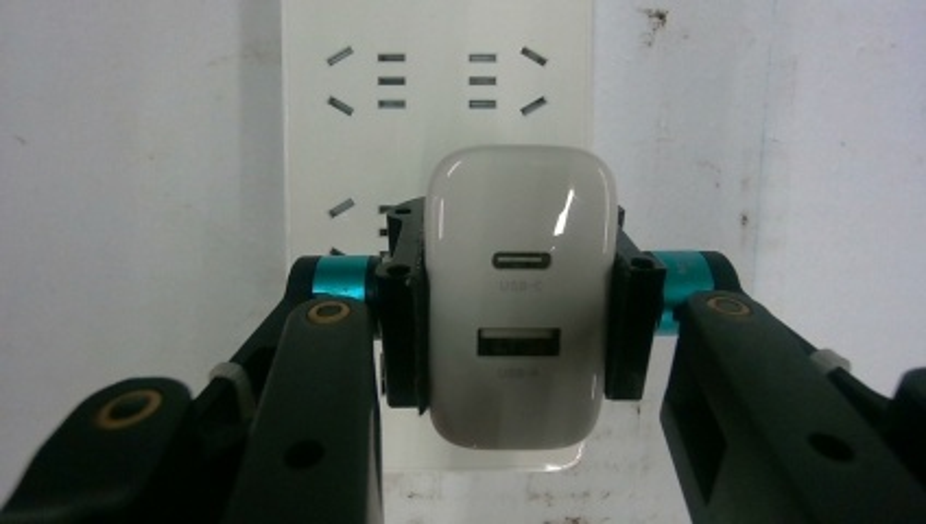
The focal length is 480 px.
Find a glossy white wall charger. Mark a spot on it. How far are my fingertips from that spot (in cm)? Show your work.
Where the fingertips would meet: at (499, 289), depth ≈ 11.2 cm
Glossy white wall charger: at (523, 199), depth ≈ 8.7 cm
Ahead = object depth - fingertip depth = 8.7 - 11.2 = -2.5 cm
Right of the fingertips ≈ 0.2 cm
Down from the fingertips ≈ -1.8 cm
Distance = √(ahead² + right² + down²) = √((-2.5)² + 0.2² + (-1.8)²) = 3.1 cm
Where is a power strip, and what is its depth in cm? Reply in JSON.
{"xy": [422, 79], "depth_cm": 13.2}
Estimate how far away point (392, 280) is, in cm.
8.2
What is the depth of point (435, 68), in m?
0.13
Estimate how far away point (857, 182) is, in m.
0.16
